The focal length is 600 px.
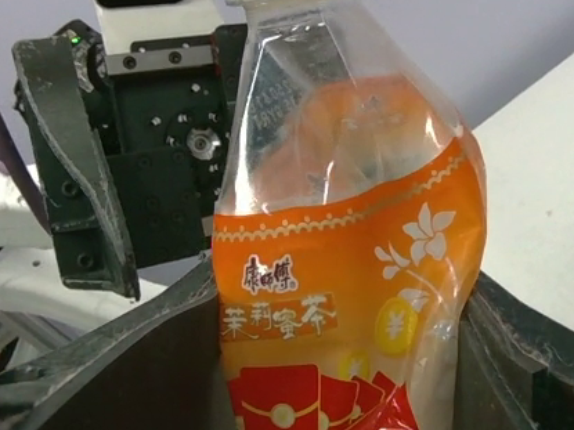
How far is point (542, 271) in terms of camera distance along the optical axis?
0.527 m

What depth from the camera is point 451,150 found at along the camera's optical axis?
0.342 feet

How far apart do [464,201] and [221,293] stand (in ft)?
0.149

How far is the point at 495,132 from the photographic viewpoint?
0.732m

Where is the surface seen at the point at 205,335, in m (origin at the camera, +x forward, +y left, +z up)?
(0.093, 0.012, -0.018)

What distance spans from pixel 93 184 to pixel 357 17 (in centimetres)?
13.6

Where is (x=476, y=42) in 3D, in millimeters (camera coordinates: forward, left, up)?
(766, -251, 229)

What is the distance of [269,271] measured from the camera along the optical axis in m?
0.102

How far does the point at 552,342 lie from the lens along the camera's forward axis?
0.084 m

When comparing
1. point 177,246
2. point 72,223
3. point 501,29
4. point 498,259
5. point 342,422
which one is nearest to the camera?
point 342,422

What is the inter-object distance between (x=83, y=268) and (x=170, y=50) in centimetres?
10.4

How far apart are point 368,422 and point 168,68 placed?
0.215 metres

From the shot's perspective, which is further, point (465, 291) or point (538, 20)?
point (538, 20)

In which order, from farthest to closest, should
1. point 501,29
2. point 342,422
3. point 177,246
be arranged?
point 501,29 > point 177,246 > point 342,422

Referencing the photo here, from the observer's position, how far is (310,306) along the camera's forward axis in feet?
0.328

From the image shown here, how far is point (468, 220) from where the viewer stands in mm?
103

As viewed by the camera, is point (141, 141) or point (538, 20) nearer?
point (141, 141)

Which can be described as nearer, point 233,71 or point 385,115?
point 385,115

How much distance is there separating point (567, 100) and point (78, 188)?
620 mm

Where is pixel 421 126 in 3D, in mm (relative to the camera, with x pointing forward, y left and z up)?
(106, -24, 16)

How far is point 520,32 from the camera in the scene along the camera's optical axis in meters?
0.769

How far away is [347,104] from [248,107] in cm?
1.9

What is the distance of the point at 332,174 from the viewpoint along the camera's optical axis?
0.337ft
